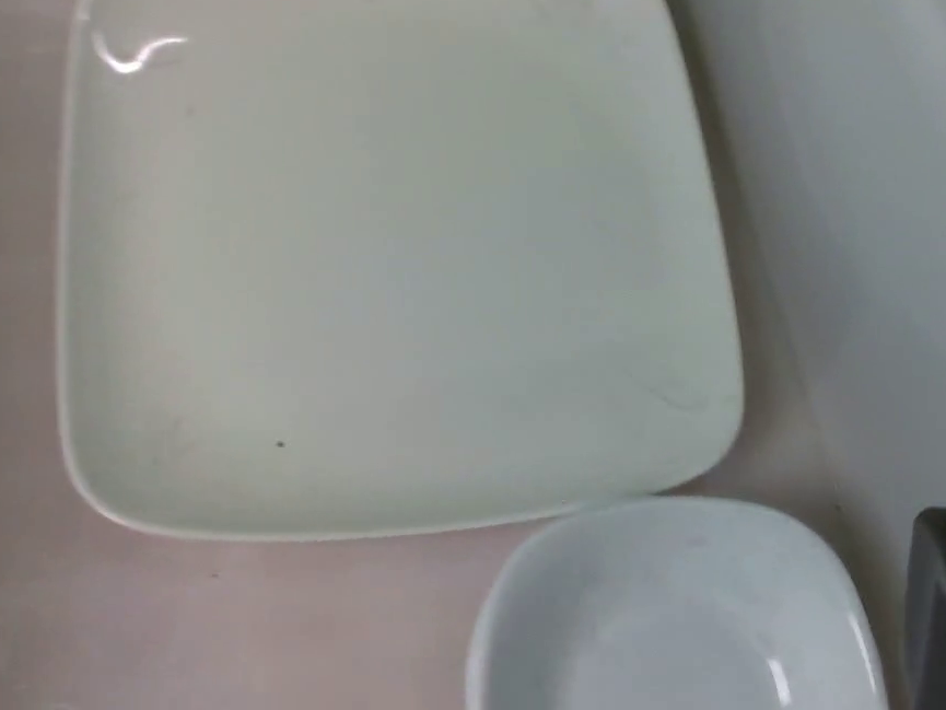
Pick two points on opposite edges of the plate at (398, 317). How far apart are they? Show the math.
Physical size ≈ 24.0 cm
Edge pixels: (60, 244), (721, 240)
Size in the image = sqrt((721 - 60)^2 + (244 - 240)^2) = 661 px
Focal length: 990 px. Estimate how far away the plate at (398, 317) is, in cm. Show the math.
Distance = focal length * physical size / size in the image = 990 * 24.0 / 661 = 35.9 cm
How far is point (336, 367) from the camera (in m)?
0.36
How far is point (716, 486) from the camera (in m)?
0.37
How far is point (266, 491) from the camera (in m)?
0.34
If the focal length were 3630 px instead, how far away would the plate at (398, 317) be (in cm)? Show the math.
Distance = focal length * physical size / size in the image = 3630 * 24.0 / 661 = 131.8 cm
